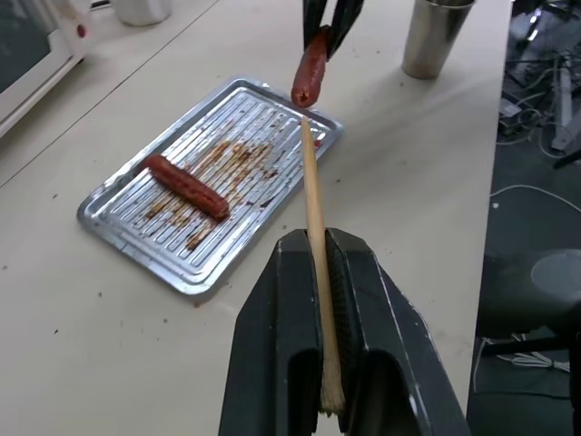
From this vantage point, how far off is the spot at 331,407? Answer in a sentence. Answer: The depth at the spot at 331,407 is 6 centimeters.
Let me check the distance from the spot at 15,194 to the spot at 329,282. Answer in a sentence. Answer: The distance of the spot at 15,194 from the spot at 329,282 is about 34 centimeters.
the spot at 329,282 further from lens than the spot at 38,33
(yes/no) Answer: no
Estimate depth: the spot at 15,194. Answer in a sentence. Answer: From the viewpoint of this photo, the spot at 15,194 is 31 centimeters away.
